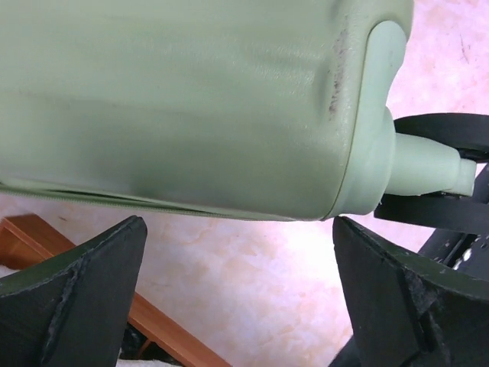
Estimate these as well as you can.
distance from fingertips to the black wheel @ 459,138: 3.9 in
